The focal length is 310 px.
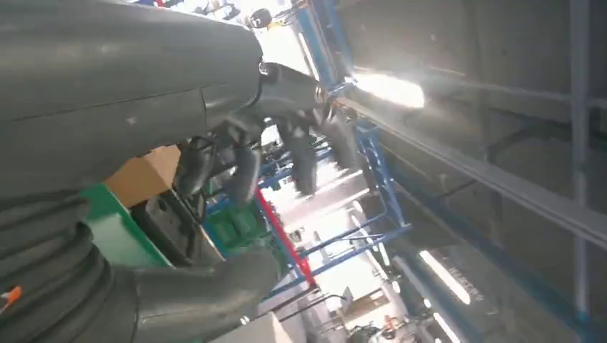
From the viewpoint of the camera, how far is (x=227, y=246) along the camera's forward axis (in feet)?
8.60

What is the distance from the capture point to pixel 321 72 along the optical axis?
4.55m

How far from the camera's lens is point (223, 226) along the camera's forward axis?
2.60m

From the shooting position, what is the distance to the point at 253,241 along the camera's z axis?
2.62 metres
